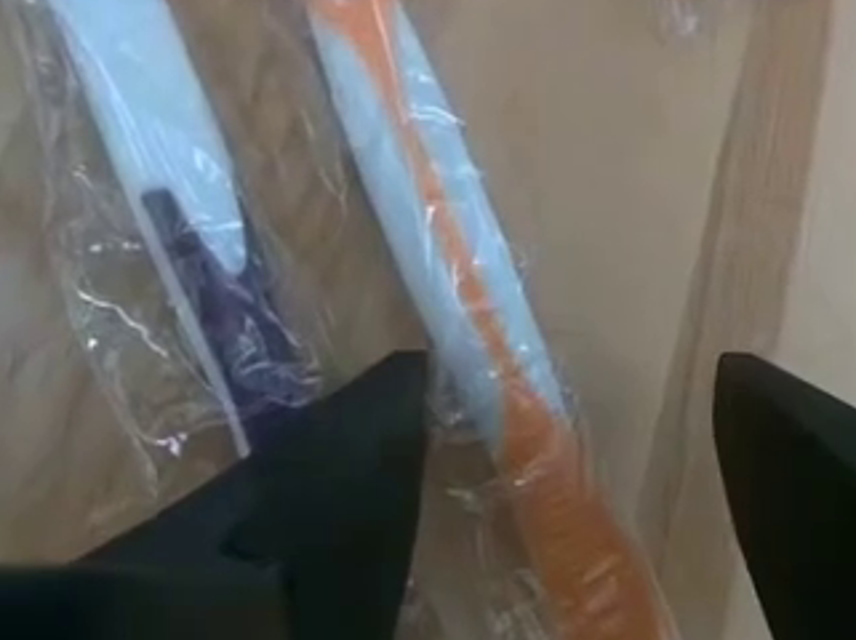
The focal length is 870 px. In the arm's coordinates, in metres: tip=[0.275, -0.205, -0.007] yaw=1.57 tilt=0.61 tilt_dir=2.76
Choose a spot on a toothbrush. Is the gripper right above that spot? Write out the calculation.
Toothbrush: pixel (441, 230)
Where the gripper would land: (574, 391)
Error right in the image ≈ -0.019 m
Error up in the image ≈ 0.019 m
Image right, in the arm's axes = (cos(yaw), sin(yaw)) = (cos(1.57), sin(1.57)) = (0.001, 1.000)
Image up, in the arm's axes = (-sin(yaw), cos(yaw)) = (-1.000, 0.001)
Move = error right · image right + error up · image up = -0.019 · (0.001, 1.000) + 0.019 · (-1.000, 0.001) = (-0.019, -0.019) m
Goal = tip + move = (0.275, -0.205) + (-0.019, -0.019) = (0.256, -0.224) m
Length of the move = √((-0.019)² + (-0.019)²) = 0.027 m
Lined up (within 0.02 m)? 0.027 ≥ 0.02, so no
